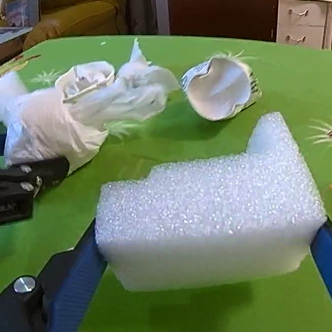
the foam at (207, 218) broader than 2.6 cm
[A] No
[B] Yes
B
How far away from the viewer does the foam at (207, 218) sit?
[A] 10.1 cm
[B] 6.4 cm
A
